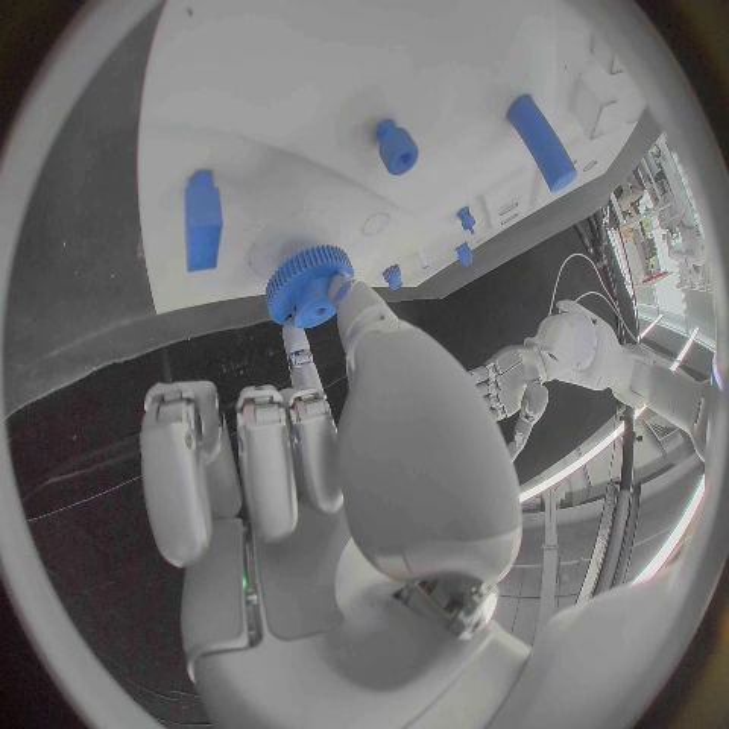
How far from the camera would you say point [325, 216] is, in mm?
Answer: Estimated at 114 mm.
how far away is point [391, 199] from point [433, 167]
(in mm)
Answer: The distance is about 29 mm.
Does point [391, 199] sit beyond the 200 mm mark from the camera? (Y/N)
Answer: N
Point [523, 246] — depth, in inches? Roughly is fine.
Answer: About 18 in.
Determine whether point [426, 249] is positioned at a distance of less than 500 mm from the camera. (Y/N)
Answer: Y
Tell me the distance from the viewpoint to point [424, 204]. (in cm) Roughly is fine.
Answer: Roughly 12 cm from the viewpoint.
